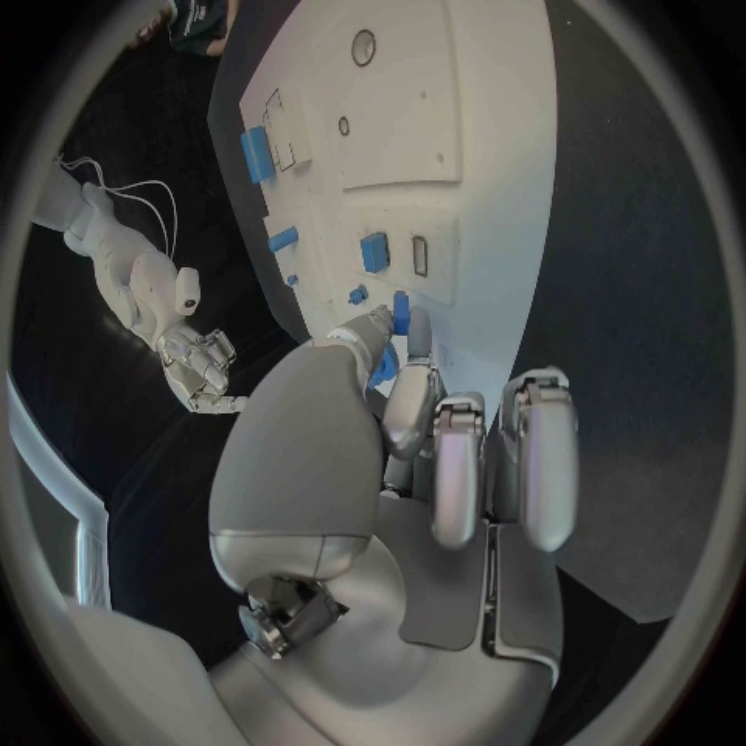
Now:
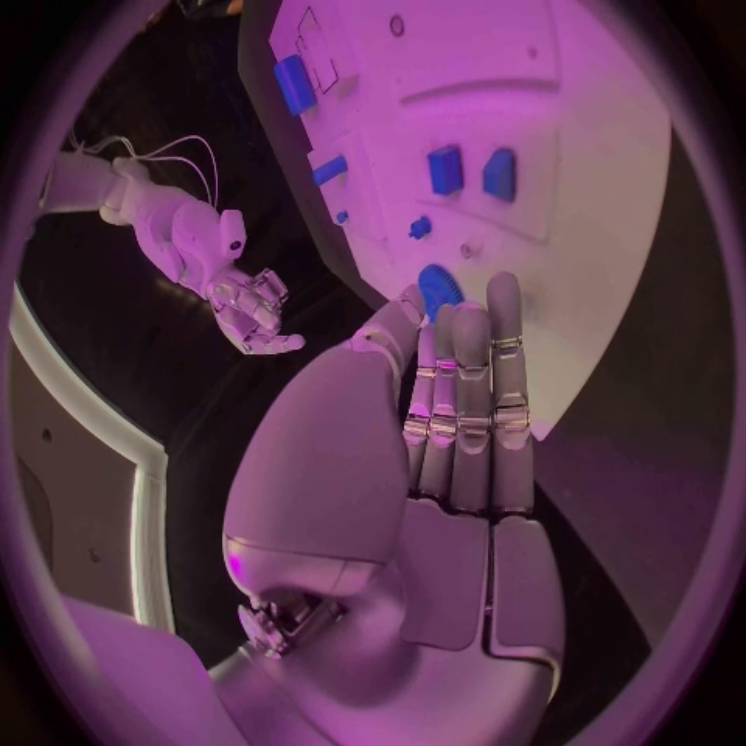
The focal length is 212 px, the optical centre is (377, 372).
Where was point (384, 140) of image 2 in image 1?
[330, 221]
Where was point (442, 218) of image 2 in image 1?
[374, 288]
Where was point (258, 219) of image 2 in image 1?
[211, 271]
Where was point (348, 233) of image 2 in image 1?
[298, 295]
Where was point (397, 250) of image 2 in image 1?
[339, 312]
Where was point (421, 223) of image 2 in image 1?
[359, 291]
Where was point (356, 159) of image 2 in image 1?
[306, 232]
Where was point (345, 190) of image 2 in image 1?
[296, 257]
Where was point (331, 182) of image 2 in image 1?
[284, 249]
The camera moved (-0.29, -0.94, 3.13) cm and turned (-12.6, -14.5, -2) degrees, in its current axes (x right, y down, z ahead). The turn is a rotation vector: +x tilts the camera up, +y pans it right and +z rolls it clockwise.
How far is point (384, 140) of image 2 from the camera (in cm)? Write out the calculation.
Same point in image 1: (330, 221)
Lens distortion: too large to triangulate
Estimated depth ≈ 14.5 cm
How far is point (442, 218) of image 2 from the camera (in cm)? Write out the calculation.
Same point in image 1: (374, 288)
Lens distortion: too large to triangulate
Estimated depth ≈ 15.9 cm
